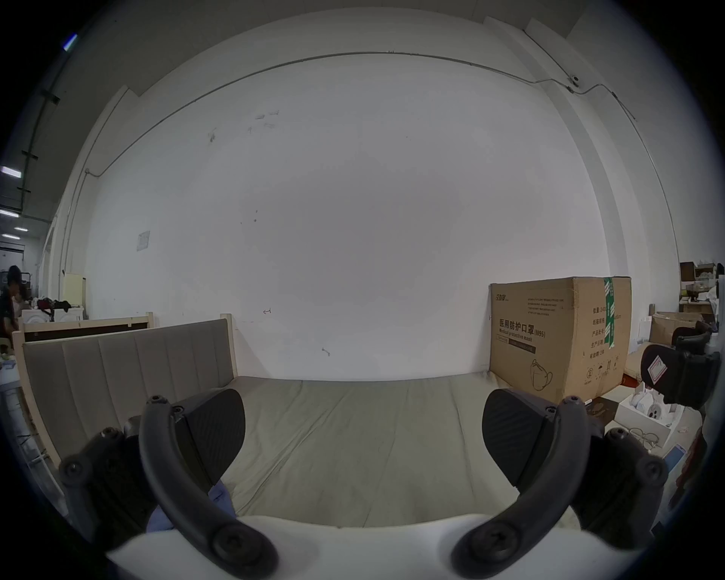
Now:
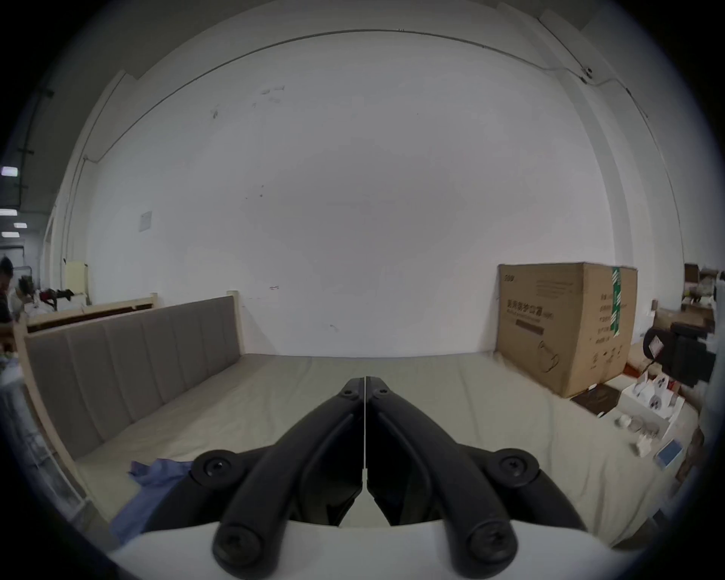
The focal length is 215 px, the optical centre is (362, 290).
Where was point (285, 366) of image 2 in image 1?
[276, 389]
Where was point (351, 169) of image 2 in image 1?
[341, 194]
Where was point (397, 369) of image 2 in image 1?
[388, 393]
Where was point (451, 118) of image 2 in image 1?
[439, 139]
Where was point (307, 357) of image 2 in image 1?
[299, 380]
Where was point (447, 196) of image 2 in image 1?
[436, 219]
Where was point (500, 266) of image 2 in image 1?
[491, 286]
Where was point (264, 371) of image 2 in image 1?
[256, 394]
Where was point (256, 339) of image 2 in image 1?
[250, 362]
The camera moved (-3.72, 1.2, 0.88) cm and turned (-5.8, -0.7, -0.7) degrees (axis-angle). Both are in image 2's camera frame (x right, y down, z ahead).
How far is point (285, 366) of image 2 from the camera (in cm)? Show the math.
Same point in image 1: (276, 389)
Lens distortion: too large to triangulate
Estimated depth ≈ 99.4 cm
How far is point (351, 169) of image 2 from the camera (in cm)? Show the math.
Same point in image 1: (341, 194)
Lens distortion: too large to triangulate
Estimated depth ≈ 106.9 cm
